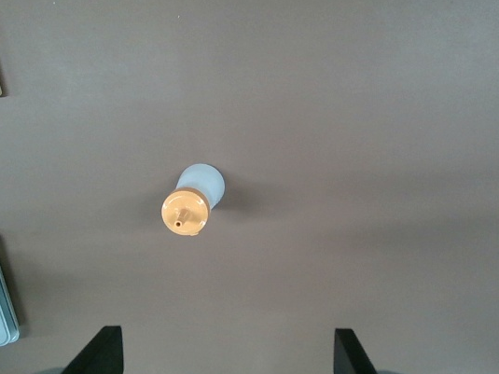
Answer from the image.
| the sauce bottle seen at x=188, y=203 left-right relation to gripper | Left. |
| the sauce bottle seen at x=188, y=203 approach-axis distance ahead of gripper | 250 millimetres. |
